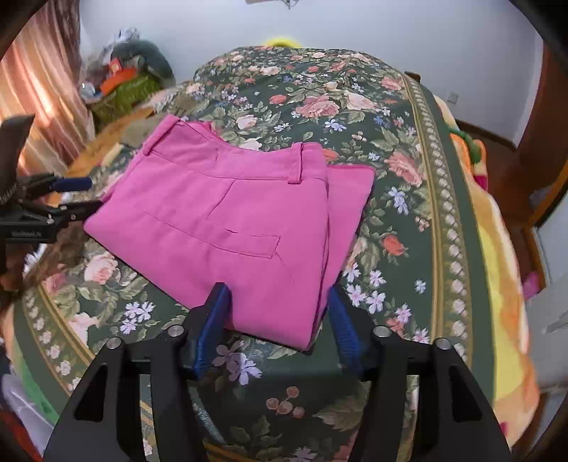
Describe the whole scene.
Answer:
A pink garment lies folded on a surface covered with a dark floral cloth. Black robot grippers reach in from the bottom and the left side. Pale walls and a patterned curtain can be seen in the background.
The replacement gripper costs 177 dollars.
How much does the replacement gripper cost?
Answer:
The replacement gripper costs 177 dollars.
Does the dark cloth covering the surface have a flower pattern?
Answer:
Yes, it does.
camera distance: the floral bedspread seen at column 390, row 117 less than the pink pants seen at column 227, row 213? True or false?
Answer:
False
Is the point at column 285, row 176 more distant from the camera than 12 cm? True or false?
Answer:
True
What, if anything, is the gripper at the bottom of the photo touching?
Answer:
The pink garment.
